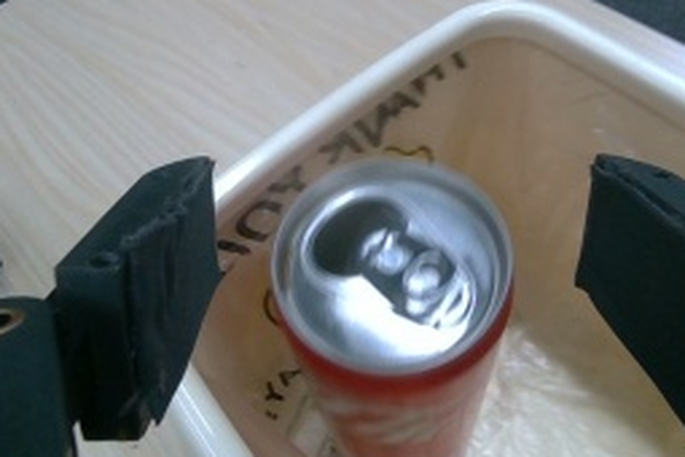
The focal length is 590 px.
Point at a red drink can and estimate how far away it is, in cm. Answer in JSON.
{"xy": [390, 259], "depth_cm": 13.4}
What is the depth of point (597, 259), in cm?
9.1
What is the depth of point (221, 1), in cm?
42.0
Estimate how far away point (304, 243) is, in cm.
13.9
